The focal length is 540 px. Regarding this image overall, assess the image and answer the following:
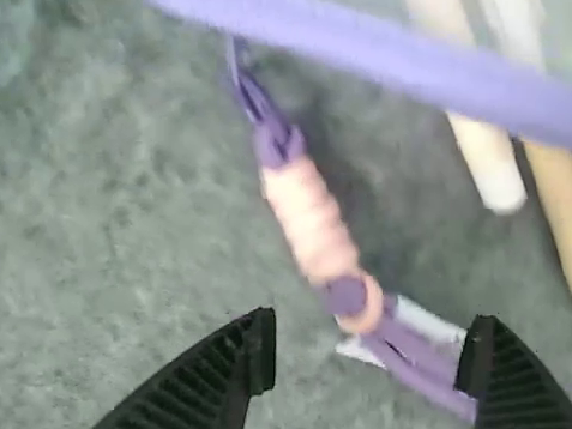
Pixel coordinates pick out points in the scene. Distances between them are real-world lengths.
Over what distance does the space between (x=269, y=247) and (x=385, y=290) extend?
38 mm

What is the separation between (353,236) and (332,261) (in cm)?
2.4

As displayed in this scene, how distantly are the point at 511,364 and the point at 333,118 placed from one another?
0.08 meters

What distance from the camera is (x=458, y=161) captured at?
0.15 meters

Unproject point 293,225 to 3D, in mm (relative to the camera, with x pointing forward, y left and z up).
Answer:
(134, -2, -3)

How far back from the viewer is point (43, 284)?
16.4 cm

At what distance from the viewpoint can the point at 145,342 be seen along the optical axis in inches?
6.69

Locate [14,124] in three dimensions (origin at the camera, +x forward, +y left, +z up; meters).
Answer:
(0.148, 0.071, 0.024)

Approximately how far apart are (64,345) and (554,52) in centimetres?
16.4

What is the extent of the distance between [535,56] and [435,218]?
49 mm

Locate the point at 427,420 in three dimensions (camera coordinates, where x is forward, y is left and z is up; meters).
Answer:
(0.177, -0.047, -0.069)

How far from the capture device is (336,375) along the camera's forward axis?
0.17 m

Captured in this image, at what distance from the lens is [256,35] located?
0.341 feet

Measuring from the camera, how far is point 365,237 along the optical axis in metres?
0.16

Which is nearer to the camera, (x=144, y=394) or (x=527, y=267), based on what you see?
(x=144, y=394)

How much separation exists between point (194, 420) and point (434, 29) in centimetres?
10.0

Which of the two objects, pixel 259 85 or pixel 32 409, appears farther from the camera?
pixel 32 409

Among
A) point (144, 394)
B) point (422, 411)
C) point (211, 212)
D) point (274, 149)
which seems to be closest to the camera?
point (144, 394)

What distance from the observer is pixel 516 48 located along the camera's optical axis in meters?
0.13

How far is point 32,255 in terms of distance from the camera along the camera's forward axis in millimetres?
161

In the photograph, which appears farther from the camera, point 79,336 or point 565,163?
point 79,336

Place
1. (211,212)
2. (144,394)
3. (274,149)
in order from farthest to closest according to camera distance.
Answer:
1. (211,212)
2. (274,149)
3. (144,394)

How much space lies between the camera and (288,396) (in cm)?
17.5
